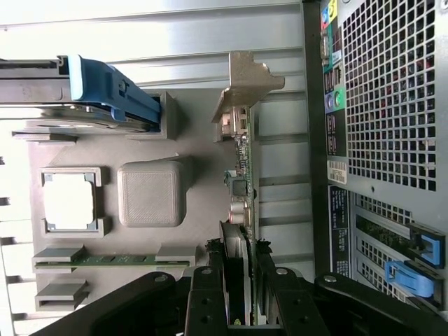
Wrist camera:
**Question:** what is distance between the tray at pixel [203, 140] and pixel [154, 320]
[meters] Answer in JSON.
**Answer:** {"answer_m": 0.184}

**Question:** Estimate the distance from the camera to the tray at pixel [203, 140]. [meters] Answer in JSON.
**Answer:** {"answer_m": 0.259}

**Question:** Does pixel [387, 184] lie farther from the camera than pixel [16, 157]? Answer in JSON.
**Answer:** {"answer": false}

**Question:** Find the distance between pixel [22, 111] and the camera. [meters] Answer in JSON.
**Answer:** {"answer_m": 0.111}

